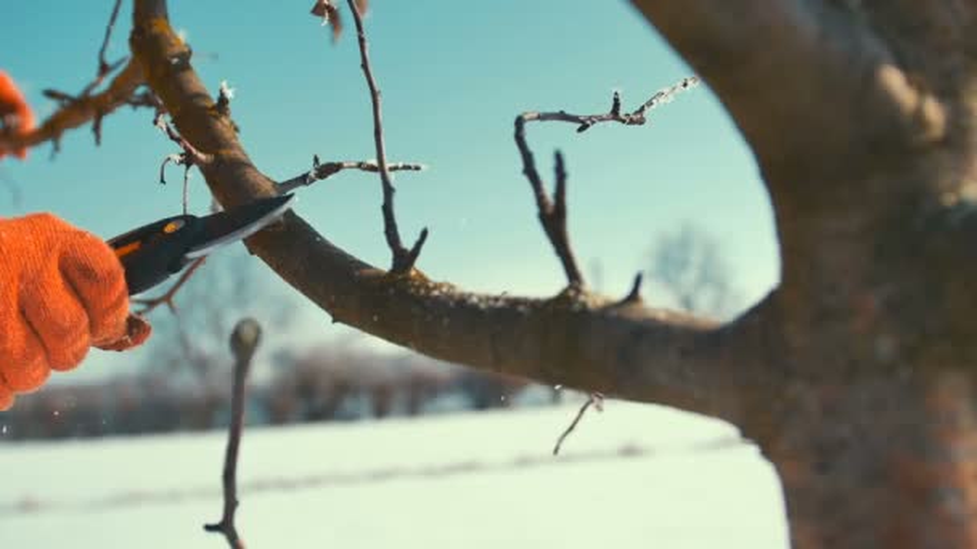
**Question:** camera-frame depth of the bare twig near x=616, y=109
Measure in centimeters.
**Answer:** I'd estimate 79.2 centimeters.

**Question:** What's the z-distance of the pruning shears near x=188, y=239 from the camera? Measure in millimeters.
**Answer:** Roughly 790 millimeters.

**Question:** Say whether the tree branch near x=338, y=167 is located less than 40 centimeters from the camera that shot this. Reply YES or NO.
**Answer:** NO

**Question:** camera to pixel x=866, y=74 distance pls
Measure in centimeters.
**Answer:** Around 50.1 centimeters.

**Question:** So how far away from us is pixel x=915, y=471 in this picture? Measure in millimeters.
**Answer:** 499 millimeters, roughly.

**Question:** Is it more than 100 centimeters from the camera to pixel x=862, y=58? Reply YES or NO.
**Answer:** NO

